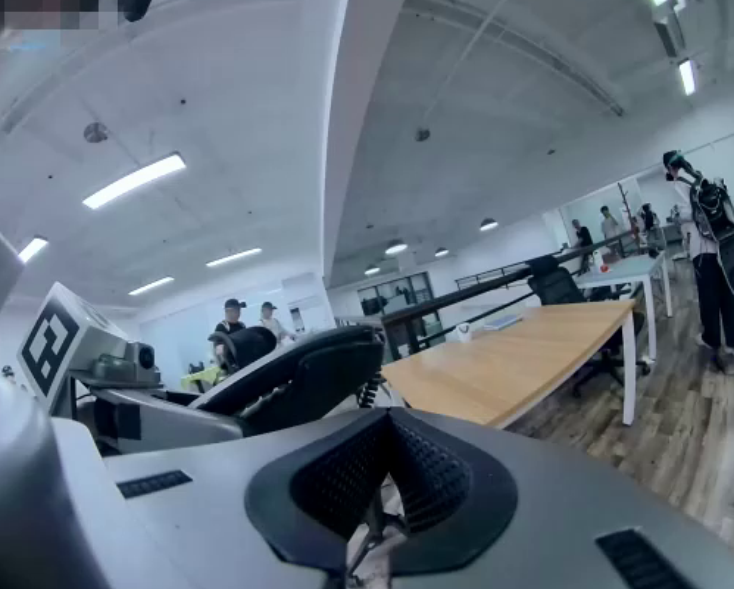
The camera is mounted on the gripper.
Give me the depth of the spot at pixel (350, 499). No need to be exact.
7 centimeters
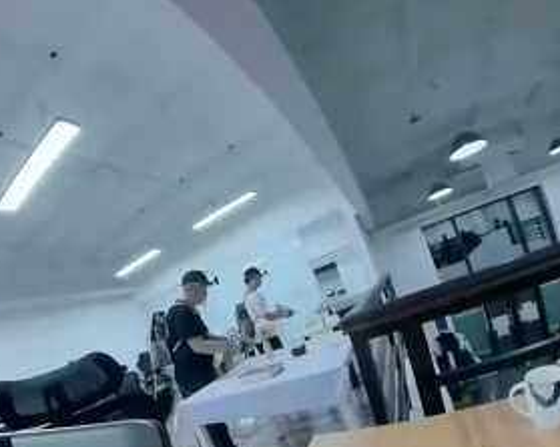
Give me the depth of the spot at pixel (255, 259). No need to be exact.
516 centimeters
